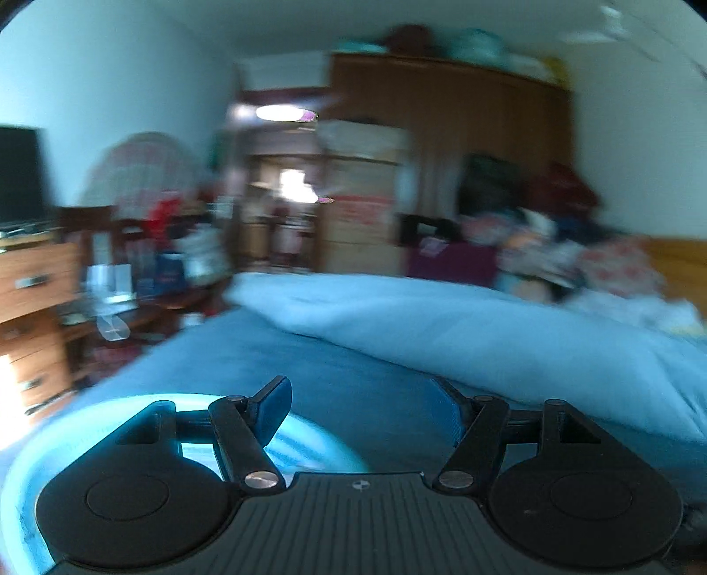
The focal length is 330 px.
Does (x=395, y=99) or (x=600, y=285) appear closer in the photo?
(x=600, y=285)

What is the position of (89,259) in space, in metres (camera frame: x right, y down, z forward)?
(-1.402, -0.222, 1.262)

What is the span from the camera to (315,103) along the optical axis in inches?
101.67

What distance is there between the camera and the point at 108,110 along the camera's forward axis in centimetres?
118.6

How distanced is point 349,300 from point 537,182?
5.410 ft

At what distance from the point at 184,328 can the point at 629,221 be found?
2.680 metres

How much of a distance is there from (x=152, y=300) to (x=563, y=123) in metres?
3.109

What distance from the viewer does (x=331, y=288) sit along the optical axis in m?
1.090

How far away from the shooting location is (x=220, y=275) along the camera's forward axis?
2.028m

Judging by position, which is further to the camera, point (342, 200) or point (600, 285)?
point (342, 200)

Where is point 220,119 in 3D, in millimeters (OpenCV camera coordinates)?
(-1249, -1624, 2416)

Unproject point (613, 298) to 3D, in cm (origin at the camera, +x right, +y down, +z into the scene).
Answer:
(109.7, -1.8, 112.8)

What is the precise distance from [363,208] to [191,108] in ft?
5.339

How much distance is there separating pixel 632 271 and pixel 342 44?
100.02 inches

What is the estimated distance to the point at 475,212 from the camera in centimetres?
183.8

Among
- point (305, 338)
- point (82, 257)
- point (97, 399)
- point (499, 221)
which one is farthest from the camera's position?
point (499, 221)

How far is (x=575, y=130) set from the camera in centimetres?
192.8

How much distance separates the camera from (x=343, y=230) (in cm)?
190.3

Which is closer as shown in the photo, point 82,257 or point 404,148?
point 82,257

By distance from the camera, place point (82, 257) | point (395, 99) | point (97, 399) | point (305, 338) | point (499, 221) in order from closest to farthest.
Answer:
point (97, 399)
point (305, 338)
point (82, 257)
point (499, 221)
point (395, 99)

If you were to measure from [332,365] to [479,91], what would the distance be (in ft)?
7.423

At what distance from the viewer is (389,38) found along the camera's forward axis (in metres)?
1.923

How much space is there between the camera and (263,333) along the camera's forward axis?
3.378ft
